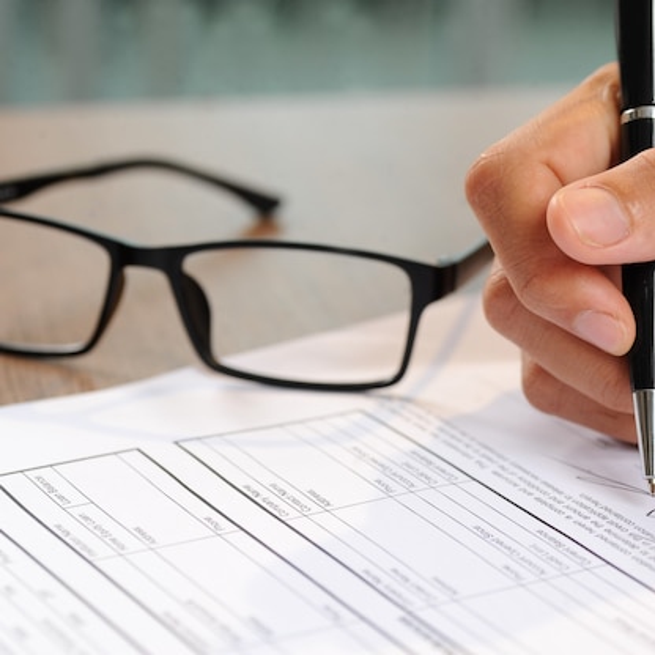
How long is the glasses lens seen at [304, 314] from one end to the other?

2.2 in

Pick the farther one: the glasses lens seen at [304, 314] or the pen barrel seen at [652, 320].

the glasses lens

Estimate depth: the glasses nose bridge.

17.0 in

